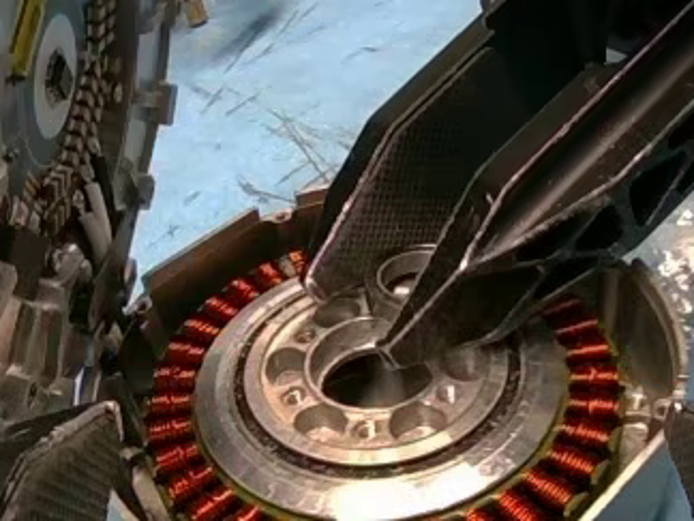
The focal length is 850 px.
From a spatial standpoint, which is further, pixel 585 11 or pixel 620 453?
pixel 585 11

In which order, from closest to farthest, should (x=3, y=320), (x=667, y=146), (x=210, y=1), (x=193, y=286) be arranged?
(x=3, y=320) < (x=667, y=146) < (x=193, y=286) < (x=210, y=1)

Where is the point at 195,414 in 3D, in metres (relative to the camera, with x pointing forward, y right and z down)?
(0.131, -0.024, 0.025)

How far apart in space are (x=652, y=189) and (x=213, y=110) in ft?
0.57

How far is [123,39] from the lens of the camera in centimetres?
12.9

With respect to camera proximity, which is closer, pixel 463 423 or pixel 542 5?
pixel 463 423

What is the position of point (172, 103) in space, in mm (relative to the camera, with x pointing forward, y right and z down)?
(150, -30, -27)

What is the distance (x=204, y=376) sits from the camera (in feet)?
0.45

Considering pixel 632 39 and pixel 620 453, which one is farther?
pixel 632 39

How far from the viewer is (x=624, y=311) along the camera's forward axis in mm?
136

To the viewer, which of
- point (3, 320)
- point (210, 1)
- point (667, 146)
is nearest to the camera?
point (3, 320)

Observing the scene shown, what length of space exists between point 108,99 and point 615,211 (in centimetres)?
7.5

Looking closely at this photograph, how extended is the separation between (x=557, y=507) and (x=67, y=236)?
7.8 centimetres

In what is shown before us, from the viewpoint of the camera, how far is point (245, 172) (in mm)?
236

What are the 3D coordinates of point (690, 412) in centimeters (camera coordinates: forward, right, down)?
(10.1, 4.1, 1.8)

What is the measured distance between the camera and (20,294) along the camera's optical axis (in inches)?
3.96

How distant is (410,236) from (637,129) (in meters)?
0.04

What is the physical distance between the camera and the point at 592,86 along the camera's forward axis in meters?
0.12

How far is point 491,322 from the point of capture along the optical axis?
12.4 centimetres

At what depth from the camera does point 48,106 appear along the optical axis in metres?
0.11

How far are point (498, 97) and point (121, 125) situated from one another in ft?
0.20

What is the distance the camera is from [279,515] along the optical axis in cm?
11.4

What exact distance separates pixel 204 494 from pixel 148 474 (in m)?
0.01
